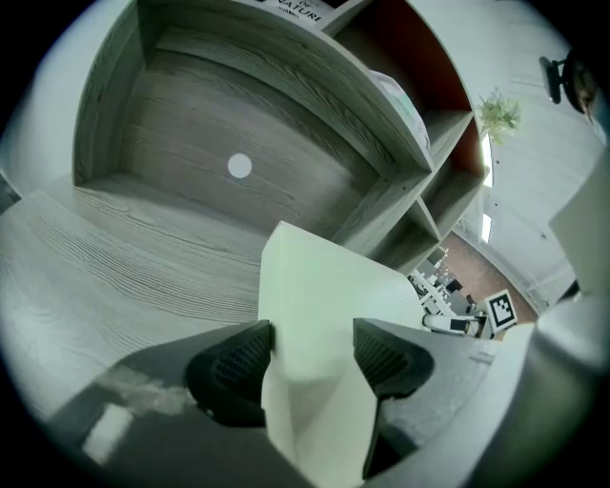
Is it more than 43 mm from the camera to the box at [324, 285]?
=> Yes.
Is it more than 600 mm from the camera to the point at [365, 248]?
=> No.
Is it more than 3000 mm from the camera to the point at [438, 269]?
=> No.
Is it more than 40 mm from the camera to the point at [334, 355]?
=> Yes.
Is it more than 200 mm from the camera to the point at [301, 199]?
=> Yes.
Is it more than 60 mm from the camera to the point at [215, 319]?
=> Yes.
